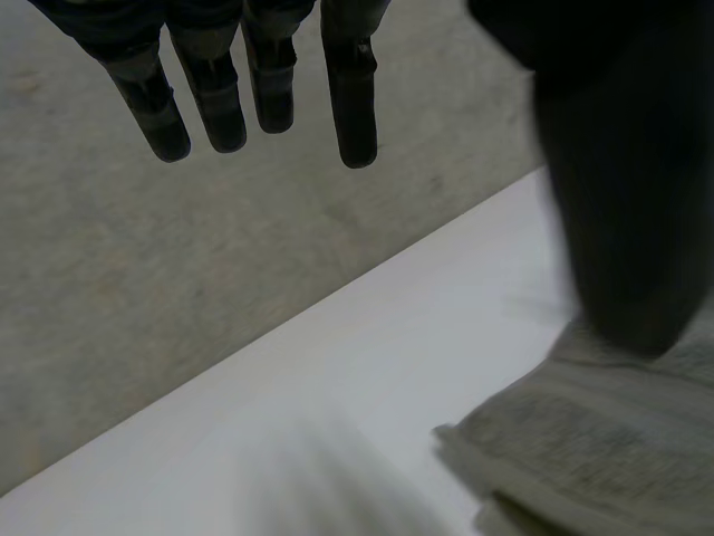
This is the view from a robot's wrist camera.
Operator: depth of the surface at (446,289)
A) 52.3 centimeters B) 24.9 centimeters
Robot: A
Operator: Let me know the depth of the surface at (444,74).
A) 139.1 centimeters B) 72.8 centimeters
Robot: B
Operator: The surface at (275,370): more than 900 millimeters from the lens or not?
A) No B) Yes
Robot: A
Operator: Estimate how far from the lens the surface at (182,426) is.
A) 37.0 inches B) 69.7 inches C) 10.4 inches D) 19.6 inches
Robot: D
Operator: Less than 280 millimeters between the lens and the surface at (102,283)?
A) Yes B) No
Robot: B
